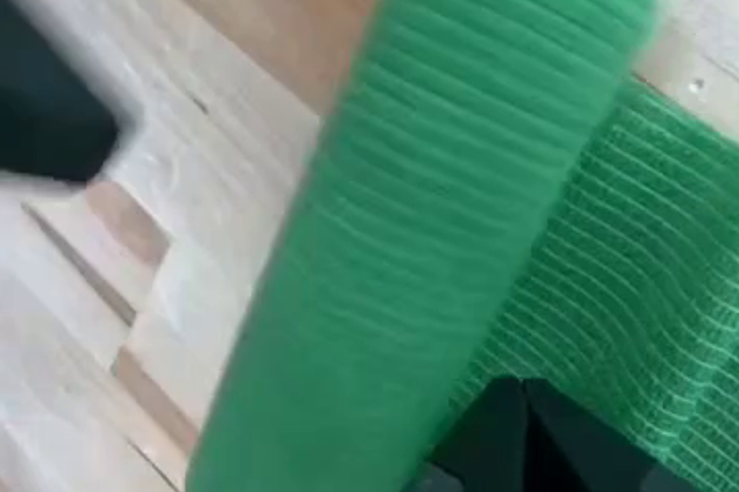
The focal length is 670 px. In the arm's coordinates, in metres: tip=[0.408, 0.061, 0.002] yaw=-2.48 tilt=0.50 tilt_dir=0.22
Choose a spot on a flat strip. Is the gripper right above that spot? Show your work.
Flat strip: pixel (583, 363)
Spot straight below the gripper: (547, 386)
Offset right in the picture: about 0.010 m
Offset up in the picture: about 0.010 m
Picture right, in the arm's axes = (cos(yaw), sin(yaw)) = (cos(-2.48), sin(-2.48)) = (-0.789, -0.614)
Picture up, in the arm's axes = (-sin(yaw), cos(yaw)) = (0.614, -0.789)
Move = offset right * picture right + offset up * picture up = 0.010 * (-0.789, -0.614) + 0.010 * (0.614, -0.789) = (-0.002, -0.014) m
Goal = tip + move = (0.408, 0.061) + (-0.002, -0.014) = (0.406, 0.047) m
Length of the move = sqrt((-0.002)^2 + (-0.014)^2) = 0.014 m
Lined up (within 0.02 m)? 0.014 < 0.02, so yes
